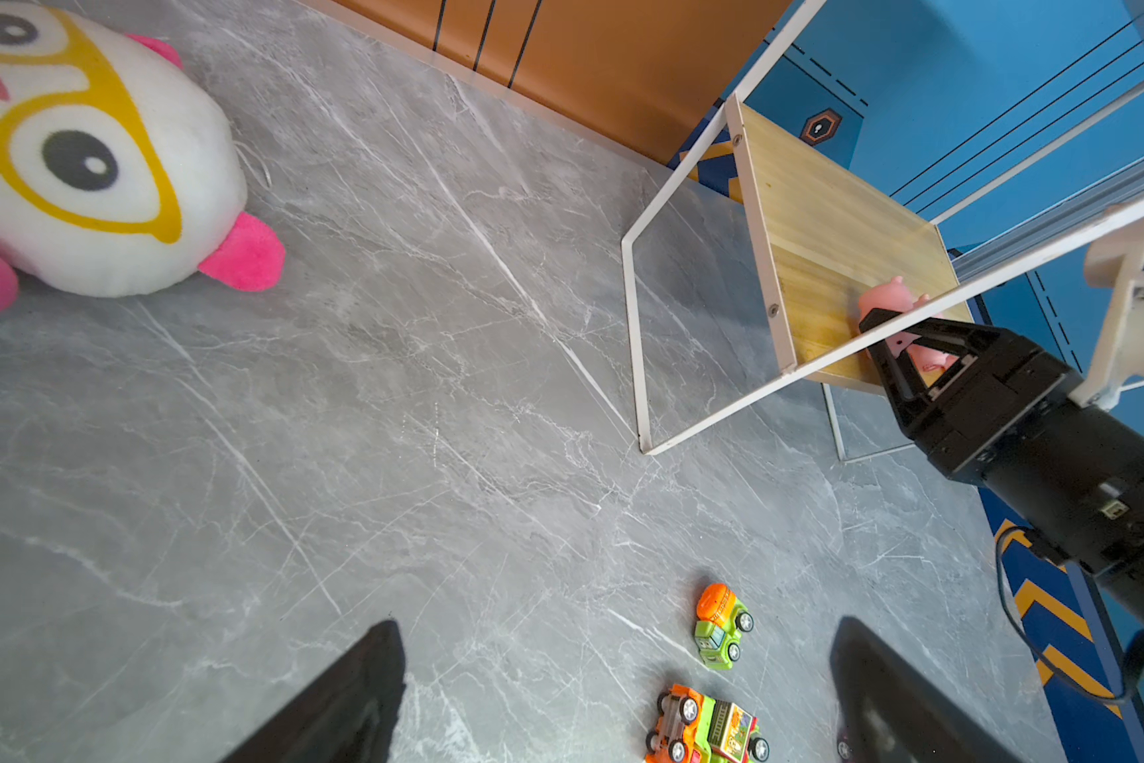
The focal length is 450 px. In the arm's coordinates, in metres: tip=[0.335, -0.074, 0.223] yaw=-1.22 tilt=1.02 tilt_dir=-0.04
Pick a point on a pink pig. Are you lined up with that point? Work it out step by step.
Pink pig: at (885, 296)
Spot straight below the gripper: (431, 626)
Offset right in the picture ≈ 0.216 m
Offset up in the picture ≈ 0.180 m
Picture right, in the arm's axes = (cos(yaw), sin(yaw)) = (cos(-1.22), sin(-1.22)) = (0.344, -0.939)
Picture up, in the arm's axes = (-sin(yaw), cos(yaw)) = (0.939, 0.344)
Move = offset right · picture right + offset up · picture up = 0.216 · (0.344, -0.939) + 0.180 · (0.939, 0.344) = (0.243, -0.141) m
New position = tip + move = (0.335, -0.074) + (0.243, -0.141) = (0.578, -0.215) m
Distance to move = √(0.243² + (-0.141)²) = 0.281 m
Lined up (within 0.02 m)? 0.281 ≥ 0.02, so no
